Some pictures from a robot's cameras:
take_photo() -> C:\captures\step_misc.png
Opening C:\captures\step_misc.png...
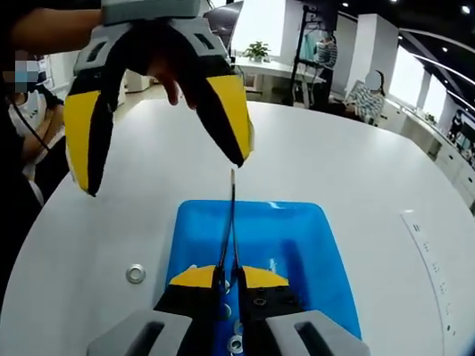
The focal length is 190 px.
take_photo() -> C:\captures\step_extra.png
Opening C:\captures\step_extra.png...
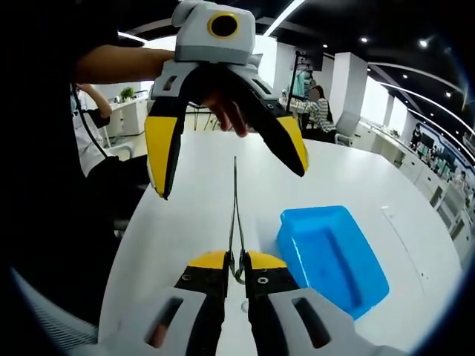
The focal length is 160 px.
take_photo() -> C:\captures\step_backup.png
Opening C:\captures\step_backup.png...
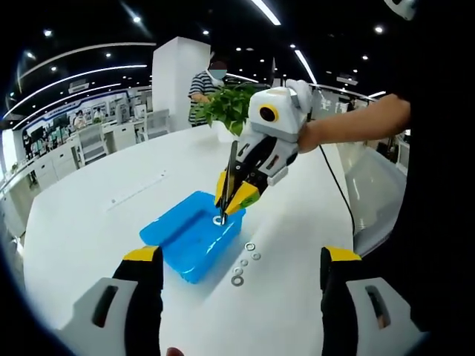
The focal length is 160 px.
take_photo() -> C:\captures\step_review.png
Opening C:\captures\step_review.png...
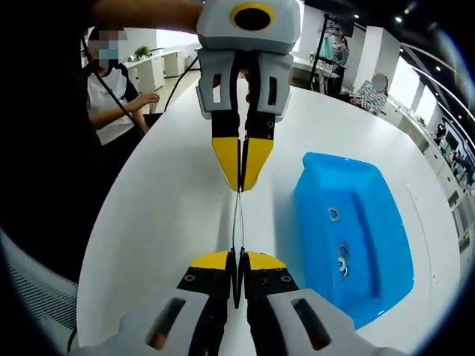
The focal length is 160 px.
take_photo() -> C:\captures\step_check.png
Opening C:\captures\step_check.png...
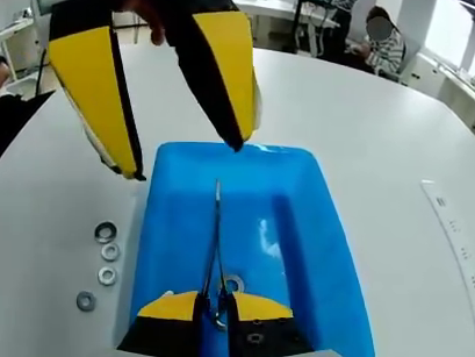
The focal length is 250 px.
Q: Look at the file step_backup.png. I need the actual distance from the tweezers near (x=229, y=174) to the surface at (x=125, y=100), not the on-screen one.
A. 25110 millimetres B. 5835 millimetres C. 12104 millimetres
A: B. 5835 millimetres
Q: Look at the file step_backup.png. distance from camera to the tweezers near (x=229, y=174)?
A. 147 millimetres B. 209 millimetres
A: B. 209 millimetres
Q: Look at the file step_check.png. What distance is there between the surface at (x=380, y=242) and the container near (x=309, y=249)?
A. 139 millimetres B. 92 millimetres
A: B. 92 millimetres
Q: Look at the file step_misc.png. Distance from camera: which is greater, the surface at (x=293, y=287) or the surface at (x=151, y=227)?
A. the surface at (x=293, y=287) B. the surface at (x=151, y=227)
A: B. the surface at (x=151, y=227)
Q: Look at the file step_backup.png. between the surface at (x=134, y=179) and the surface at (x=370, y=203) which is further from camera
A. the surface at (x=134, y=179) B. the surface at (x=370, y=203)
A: A. the surface at (x=134, y=179)
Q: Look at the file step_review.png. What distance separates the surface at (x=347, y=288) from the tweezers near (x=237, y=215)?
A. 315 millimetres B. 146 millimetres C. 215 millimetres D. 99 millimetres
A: B. 146 millimetres
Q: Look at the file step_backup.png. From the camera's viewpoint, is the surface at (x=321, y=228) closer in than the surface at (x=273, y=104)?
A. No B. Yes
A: A. No
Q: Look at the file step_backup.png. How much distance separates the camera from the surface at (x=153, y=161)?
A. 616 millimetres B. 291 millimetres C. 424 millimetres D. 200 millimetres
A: A. 616 millimetres
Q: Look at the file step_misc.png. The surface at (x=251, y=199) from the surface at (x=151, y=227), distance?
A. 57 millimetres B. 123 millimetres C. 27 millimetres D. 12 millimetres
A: B. 123 millimetres
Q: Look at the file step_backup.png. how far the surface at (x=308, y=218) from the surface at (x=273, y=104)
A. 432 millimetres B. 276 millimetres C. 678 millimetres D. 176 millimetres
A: B. 276 millimetres
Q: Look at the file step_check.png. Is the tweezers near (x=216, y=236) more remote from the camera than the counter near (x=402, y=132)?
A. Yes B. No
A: B. No
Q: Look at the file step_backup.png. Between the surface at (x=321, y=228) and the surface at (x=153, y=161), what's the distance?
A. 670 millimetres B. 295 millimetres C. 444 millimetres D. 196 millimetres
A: A. 670 millimetres
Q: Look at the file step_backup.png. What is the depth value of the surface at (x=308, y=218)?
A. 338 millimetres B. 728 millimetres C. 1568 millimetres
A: A. 338 millimetres
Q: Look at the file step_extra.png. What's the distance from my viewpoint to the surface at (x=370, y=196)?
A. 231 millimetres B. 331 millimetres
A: B. 331 millimetres
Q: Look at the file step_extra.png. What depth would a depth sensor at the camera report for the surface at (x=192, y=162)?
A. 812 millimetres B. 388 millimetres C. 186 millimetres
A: B. 388 millimetres
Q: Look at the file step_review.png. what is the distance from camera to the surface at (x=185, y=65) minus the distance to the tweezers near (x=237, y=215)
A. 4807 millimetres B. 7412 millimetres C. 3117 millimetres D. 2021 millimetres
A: C. 3117 millimetres
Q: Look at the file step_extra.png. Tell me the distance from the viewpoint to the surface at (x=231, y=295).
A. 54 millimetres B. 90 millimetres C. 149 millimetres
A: C. 149 millimetres
